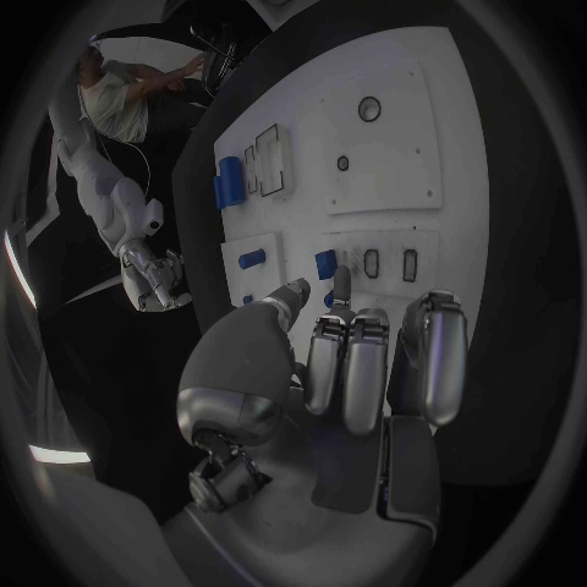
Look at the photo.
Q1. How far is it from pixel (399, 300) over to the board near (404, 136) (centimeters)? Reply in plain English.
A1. Just about 11.9 cm.

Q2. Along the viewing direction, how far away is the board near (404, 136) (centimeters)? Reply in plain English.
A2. Around 9.4 cm.

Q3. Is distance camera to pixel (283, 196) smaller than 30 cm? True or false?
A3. True.

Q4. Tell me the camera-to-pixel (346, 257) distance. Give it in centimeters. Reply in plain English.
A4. The depth is 15.9 cm.

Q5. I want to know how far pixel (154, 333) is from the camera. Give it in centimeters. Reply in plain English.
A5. It's roughly 73.5 cm from the lens.

